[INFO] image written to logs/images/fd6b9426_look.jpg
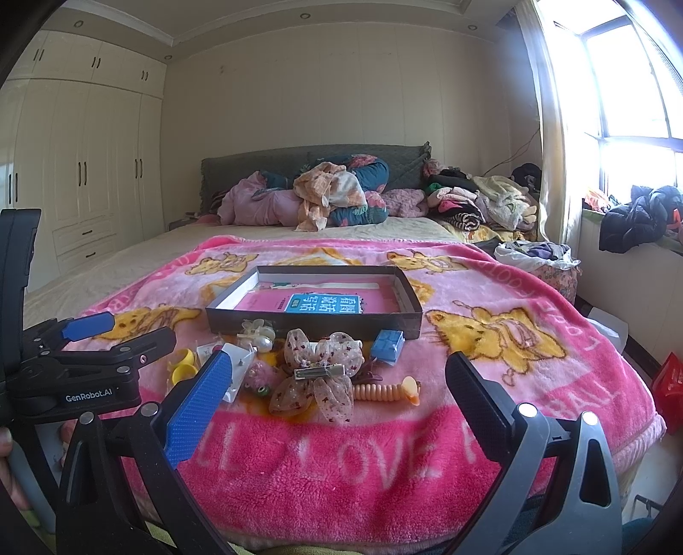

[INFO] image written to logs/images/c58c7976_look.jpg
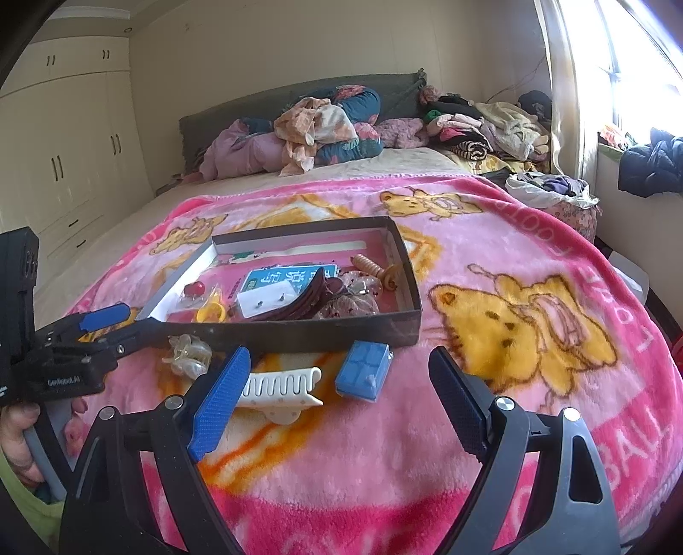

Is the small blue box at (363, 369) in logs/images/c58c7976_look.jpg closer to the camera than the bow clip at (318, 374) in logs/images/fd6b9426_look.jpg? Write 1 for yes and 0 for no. 1
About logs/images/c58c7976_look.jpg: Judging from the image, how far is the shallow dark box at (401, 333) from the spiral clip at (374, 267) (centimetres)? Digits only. 11.0
